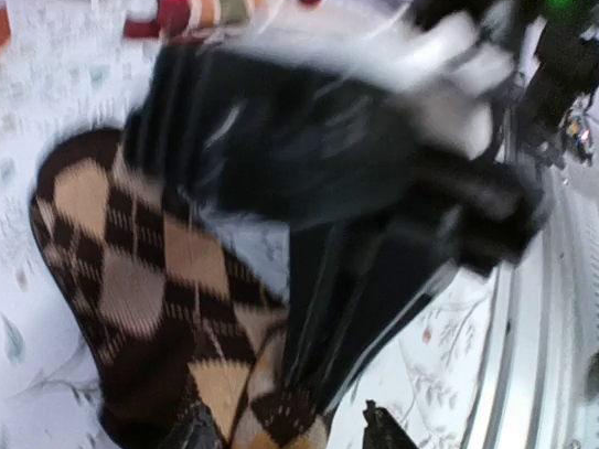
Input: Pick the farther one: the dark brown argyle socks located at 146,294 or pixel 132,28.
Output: pixel 132,28
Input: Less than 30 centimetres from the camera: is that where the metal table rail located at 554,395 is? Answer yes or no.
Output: yes
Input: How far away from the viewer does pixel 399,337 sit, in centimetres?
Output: roughly 18.6 centimetres
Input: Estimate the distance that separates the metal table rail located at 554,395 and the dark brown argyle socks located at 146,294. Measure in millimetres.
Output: roughly 238 millimetres
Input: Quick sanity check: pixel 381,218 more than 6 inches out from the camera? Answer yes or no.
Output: no
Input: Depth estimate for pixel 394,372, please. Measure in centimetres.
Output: roughly 17.2 centimetres
